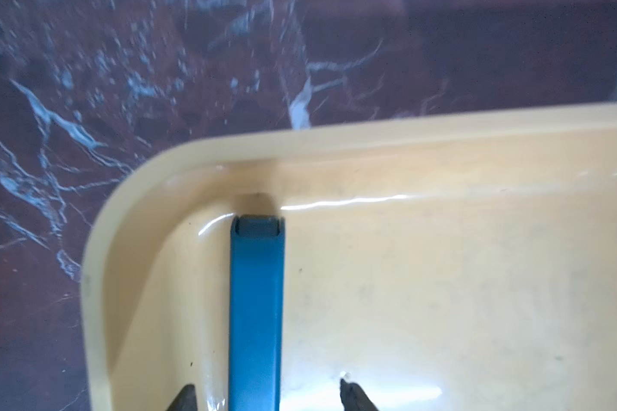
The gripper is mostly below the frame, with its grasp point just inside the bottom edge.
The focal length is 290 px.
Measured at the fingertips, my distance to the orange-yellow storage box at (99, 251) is 7.3 cm.
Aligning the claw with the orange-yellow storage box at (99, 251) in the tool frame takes 5.9 cm to the left and 3.7 cm up.
